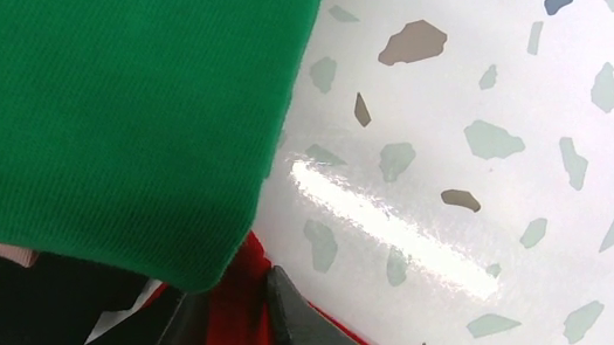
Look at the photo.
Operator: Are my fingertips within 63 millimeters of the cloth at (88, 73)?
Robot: nope
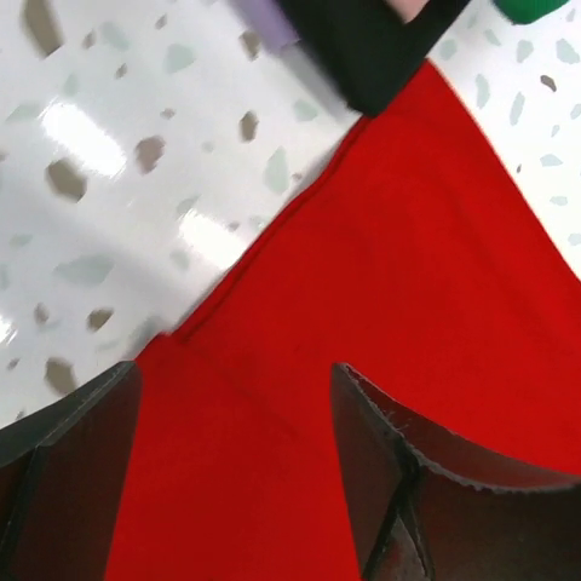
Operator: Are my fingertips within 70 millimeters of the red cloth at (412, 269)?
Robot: nope
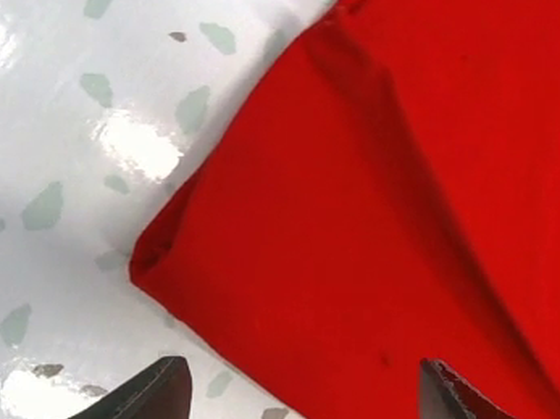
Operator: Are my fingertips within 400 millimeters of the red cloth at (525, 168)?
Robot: yep
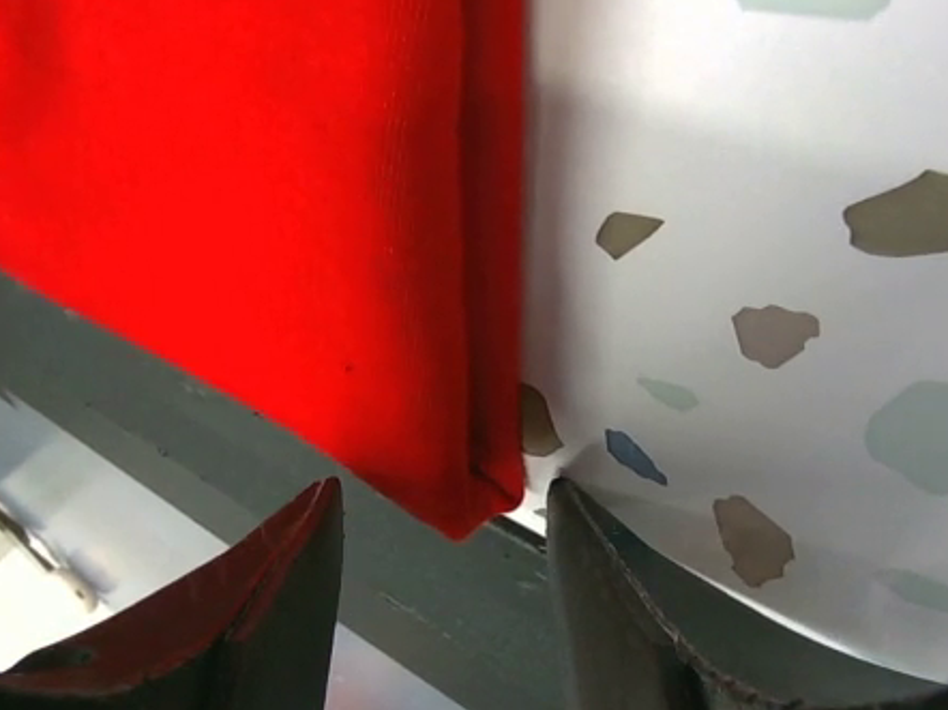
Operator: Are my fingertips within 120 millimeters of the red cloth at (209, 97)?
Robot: yep
